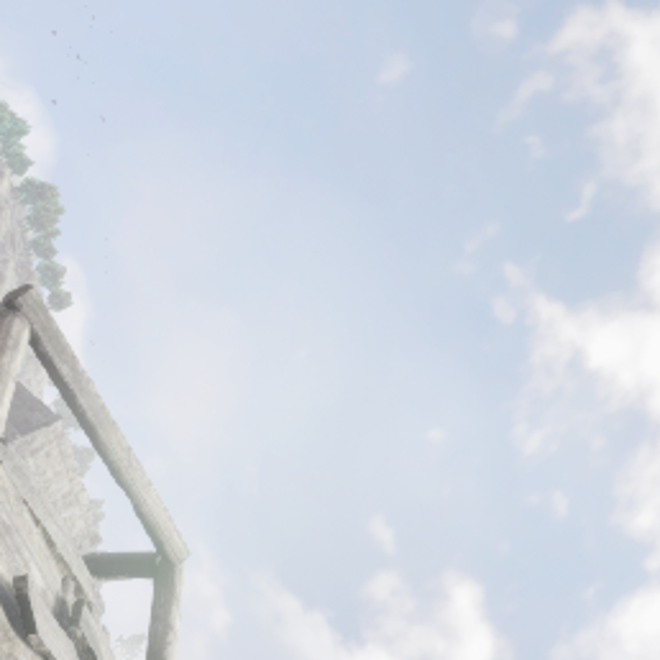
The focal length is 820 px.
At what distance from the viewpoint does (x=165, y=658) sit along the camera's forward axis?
12420 mm

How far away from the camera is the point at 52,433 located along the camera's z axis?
29.4 m

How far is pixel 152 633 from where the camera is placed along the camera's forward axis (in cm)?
1294

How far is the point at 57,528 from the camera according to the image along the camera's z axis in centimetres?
1042

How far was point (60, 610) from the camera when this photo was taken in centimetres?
991

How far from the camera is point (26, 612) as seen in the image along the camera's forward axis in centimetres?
860

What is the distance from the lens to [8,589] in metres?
8.85

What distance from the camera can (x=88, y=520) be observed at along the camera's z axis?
31.9 meters

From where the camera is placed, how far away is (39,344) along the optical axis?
12691mm
